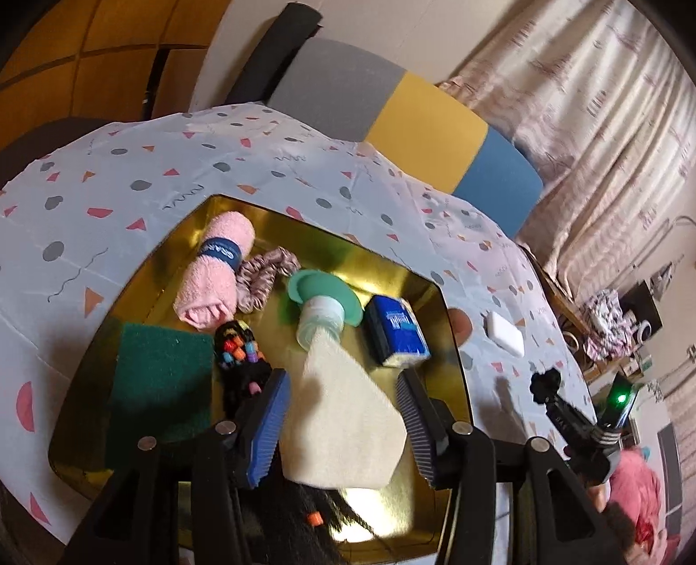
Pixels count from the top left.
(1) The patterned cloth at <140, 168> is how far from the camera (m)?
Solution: 0.291 m.
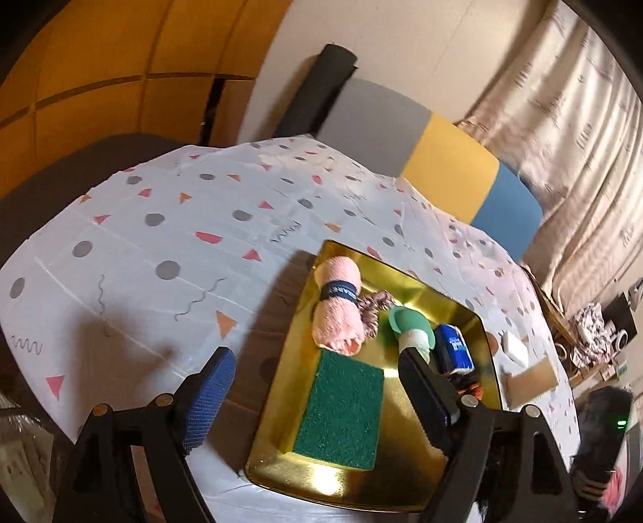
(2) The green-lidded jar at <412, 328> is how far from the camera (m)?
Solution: 0.270 m.
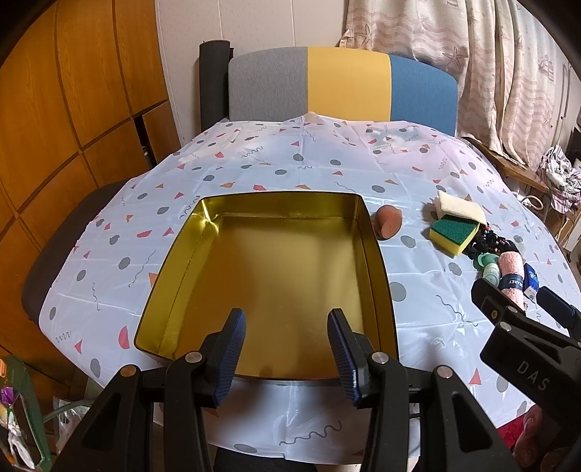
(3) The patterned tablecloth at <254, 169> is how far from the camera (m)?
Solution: 0.539 m.
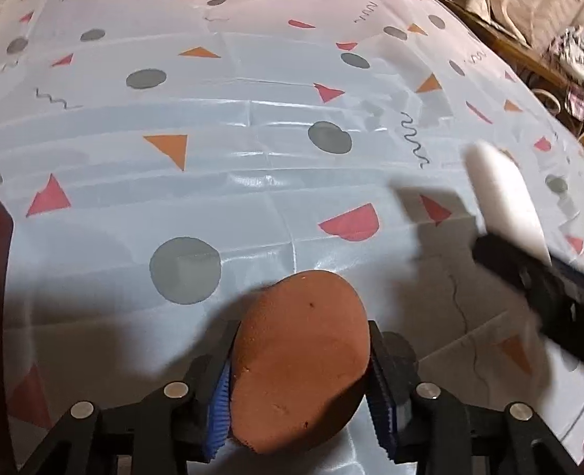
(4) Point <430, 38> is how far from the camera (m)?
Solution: 0.344 m.
